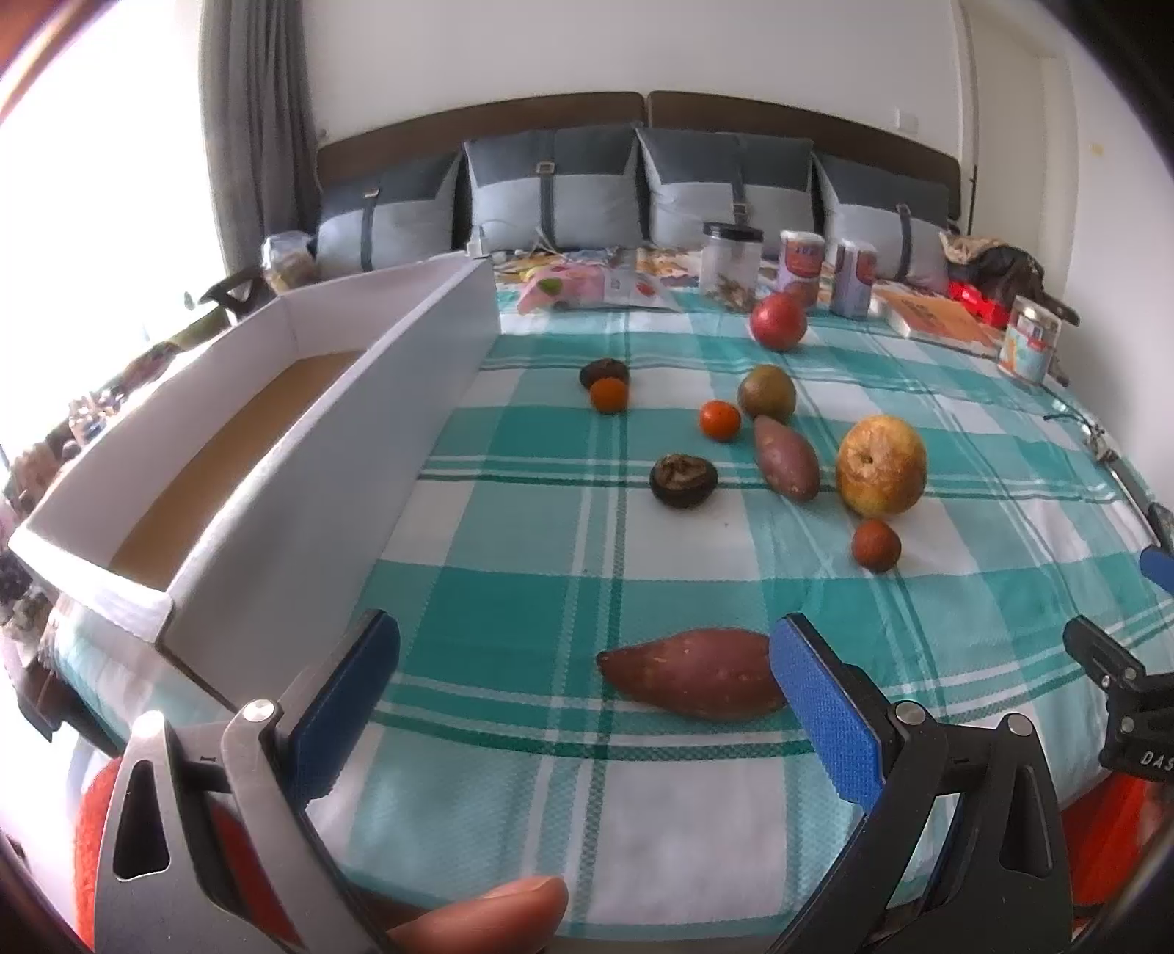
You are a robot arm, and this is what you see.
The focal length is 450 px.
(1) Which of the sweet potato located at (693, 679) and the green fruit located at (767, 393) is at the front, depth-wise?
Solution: The sweet potato.
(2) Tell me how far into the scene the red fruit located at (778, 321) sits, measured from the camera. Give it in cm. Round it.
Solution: 43 cm.
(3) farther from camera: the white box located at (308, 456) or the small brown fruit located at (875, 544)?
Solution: The small brown fruit.
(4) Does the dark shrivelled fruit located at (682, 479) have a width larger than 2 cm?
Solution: Yes.
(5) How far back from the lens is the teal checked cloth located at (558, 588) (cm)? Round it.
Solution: 24 cm.
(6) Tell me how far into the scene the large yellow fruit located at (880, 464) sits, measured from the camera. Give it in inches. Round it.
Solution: 9 in.
